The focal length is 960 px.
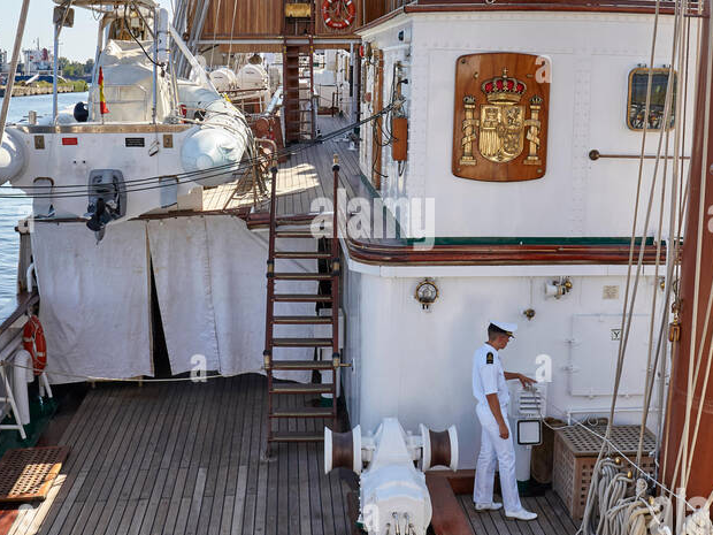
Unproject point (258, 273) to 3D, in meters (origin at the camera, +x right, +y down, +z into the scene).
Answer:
(-1.11, 0.07, 10.89)

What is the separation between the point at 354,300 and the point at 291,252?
133 cm

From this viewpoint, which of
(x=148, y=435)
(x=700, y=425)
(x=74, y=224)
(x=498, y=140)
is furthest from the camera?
(x=74, y=224)

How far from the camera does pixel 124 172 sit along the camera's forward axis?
10324 millimetres

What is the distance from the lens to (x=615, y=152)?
7.66 meters

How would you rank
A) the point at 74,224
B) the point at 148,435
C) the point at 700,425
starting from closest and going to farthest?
the point at 700,425
the point at 148,435
the point at 74,224

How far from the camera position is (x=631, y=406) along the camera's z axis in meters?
7.79

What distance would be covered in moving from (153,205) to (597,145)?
4.89 m

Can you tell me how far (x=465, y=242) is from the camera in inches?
299

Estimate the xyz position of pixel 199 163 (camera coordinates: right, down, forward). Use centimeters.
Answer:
(-167, -110, 1026)

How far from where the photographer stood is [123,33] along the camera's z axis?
42.9ft

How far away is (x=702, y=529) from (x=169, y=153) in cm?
699

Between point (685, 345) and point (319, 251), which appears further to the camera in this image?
point (319, 251)

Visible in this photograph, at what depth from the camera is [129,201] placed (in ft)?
33.7

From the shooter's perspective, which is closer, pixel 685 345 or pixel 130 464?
pixel 685 345

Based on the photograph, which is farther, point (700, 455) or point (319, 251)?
point (319, 251)

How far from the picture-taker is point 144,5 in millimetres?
11205

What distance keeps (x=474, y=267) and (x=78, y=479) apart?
3707 millimetres

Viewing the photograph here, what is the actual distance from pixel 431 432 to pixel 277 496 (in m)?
1.32

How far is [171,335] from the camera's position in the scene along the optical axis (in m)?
11.0

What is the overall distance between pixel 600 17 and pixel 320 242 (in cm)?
414

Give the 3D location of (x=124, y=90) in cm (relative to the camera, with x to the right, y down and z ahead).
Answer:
(-300, -230, 1250)

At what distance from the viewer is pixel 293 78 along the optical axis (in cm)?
1894
